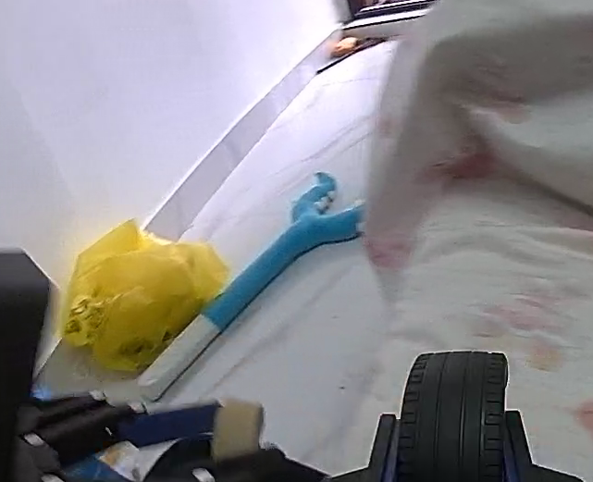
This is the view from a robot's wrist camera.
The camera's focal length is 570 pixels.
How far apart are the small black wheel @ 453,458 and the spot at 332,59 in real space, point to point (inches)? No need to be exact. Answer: 87 inches
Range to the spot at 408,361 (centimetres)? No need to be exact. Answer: 27 centimetres
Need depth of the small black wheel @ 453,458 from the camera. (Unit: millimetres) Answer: 97 millimetres
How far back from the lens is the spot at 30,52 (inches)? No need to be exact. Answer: 41 inches
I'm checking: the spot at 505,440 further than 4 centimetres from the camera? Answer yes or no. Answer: yes
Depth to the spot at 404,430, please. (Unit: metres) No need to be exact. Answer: 0.10 metres
